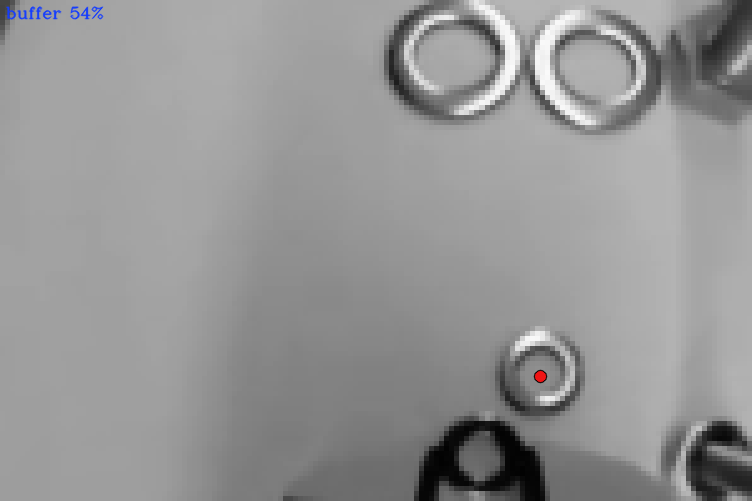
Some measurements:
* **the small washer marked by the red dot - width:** 1.9 cm
